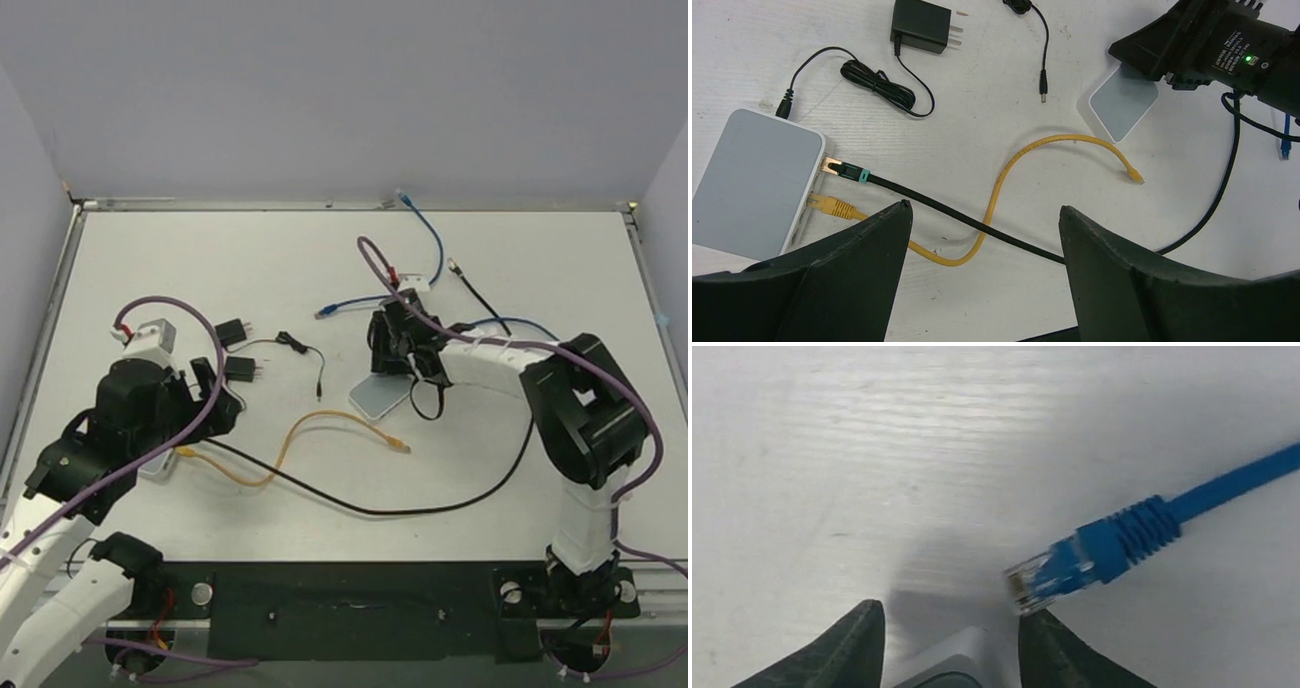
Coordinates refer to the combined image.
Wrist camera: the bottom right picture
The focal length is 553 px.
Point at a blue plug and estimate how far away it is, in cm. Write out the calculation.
Position in the image: (1063, 566)
Edges: (1011, 591), (1176, 520)
Apparent size = sqrt((1176 - 1011)^2 + (591 - 520)^2) = 180 px
Actual size ≈ 4.5 cm
Depth = focal length * actual size / apparent size = 553 * 4.5 / 180 = 13.8 cm
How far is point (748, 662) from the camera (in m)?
0.170
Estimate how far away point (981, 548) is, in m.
0.151
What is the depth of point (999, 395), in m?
0.143
